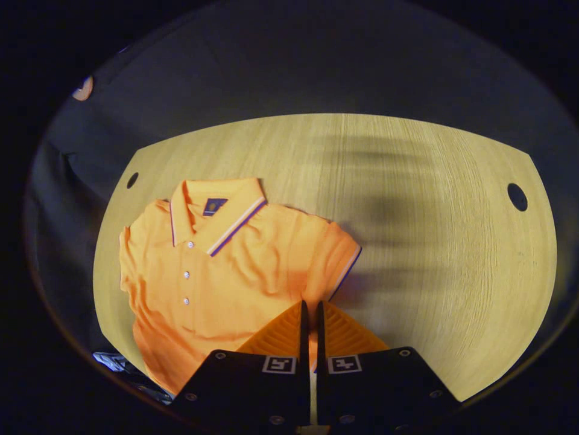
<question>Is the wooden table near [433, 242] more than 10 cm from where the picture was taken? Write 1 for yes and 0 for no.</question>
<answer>1</answer>
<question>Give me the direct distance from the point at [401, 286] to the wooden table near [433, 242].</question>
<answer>about 6.5 cm</answer>
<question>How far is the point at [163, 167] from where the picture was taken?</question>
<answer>about 35.6 cm</answer>
